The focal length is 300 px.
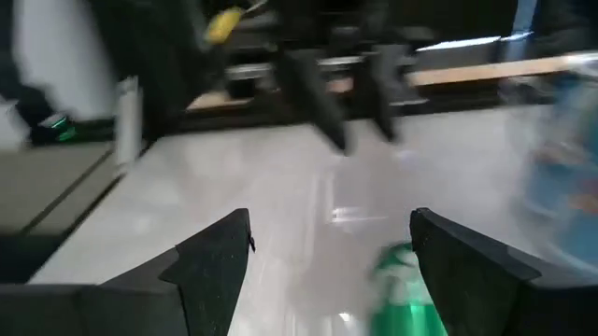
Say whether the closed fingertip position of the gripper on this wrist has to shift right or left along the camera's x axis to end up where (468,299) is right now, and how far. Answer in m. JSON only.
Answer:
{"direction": "right", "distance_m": 0.030}

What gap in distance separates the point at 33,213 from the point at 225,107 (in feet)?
1.077

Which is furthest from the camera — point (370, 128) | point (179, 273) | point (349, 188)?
point (370, 128)

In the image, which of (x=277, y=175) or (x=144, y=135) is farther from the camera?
(x=144, y=135)

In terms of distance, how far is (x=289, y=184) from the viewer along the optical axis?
39.1 centimetres

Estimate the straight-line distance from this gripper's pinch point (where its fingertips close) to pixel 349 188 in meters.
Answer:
0.263

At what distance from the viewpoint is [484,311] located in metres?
0.069

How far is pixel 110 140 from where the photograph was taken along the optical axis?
582mm

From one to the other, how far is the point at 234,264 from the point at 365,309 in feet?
0.615

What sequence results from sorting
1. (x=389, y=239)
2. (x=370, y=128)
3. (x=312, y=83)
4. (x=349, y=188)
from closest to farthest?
(x=312, y=83), (x=389, y=239), (x=349, y=188), (x=370, y=128)

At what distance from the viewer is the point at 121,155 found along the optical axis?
484mm

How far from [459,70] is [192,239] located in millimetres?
610

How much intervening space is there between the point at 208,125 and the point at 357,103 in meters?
0.383

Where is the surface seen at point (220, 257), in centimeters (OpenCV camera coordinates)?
(-2.1, 2.3, 7.7)

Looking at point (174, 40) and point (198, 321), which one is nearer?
point (198, 321)

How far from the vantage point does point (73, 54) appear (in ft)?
1.737

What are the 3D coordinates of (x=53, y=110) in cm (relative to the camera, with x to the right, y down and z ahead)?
(-48.2, -11.3, 58.1)

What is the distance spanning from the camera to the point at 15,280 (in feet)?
1.037

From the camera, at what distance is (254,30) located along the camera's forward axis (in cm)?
22.2

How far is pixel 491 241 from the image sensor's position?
77 mm

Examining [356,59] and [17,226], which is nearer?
[356,59]

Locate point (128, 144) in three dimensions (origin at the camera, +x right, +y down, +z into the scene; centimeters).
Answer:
(-28.2, -4.0, 49.0)

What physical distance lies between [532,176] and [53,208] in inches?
22.29

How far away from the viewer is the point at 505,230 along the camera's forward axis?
28.3 cm

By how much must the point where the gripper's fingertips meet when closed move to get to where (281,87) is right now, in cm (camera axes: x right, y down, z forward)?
(-2.6, -8.0, 11.9)

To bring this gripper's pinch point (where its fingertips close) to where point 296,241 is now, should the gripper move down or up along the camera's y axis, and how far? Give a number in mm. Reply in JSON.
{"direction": "down", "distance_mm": 55}

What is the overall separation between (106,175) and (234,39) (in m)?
0.389
